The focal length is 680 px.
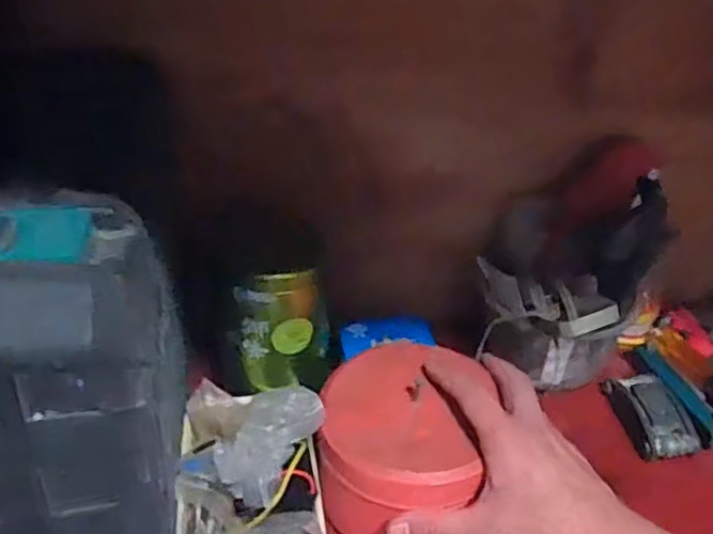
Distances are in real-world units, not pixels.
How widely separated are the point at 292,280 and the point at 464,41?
0.742 feet

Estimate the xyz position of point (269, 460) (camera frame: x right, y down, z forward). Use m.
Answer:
(-0.050, 0.114, 0.406)

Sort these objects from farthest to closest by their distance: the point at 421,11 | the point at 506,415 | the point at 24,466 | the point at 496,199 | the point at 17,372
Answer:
the point at 496,199
the point at 421,11
the point at 506,415
the point at 24,466
the point at 17,372

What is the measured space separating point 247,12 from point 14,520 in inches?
14.32

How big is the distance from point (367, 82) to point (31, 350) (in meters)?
0.36

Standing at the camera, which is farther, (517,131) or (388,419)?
(517,131)

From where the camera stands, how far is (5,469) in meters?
0.26

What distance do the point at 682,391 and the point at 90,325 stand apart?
47.3 cm

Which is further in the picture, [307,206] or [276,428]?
[307,206]

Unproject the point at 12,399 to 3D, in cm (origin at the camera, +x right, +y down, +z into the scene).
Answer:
(-11.9, 4.6, 24.9)

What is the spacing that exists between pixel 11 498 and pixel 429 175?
38.3 cm

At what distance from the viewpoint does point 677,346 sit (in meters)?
0.60

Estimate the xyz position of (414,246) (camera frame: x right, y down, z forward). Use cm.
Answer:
(5.0, -1.8, 57.9)

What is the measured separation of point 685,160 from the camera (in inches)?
28.92

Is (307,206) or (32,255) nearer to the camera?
(32,255)

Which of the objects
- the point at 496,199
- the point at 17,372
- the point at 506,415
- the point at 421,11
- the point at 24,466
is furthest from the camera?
the point at 496,199

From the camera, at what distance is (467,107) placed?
21.17 inches

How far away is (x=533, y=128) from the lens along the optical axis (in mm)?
535

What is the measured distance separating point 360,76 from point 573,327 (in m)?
0.25

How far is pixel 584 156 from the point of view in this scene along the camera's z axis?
1.748 feet

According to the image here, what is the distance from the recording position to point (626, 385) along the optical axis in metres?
0.54

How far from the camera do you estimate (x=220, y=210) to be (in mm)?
539

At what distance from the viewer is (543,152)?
54.2cm
